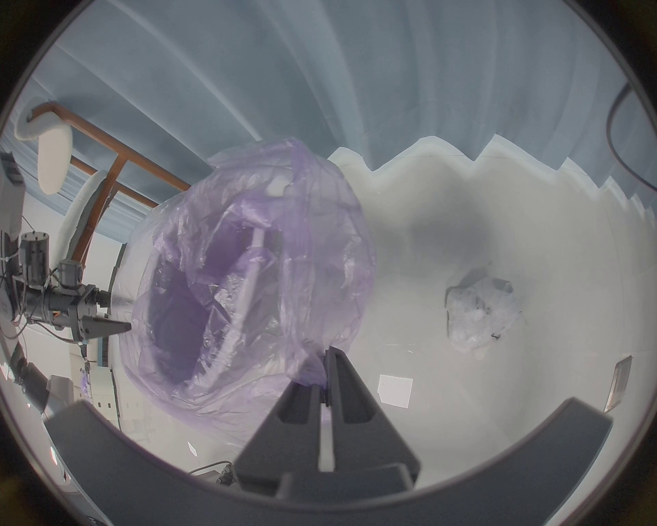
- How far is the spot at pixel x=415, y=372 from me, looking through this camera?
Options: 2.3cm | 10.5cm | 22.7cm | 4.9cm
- 22.7cm
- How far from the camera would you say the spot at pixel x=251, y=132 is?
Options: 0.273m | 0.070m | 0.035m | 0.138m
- 0.273m
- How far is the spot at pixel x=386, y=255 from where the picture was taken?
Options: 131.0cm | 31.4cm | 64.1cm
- 31.4cm
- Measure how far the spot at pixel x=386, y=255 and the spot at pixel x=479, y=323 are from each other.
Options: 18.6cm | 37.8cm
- 18.6cm
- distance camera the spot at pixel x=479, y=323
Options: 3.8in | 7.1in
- 7.1in
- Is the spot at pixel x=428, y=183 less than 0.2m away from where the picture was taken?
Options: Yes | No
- No
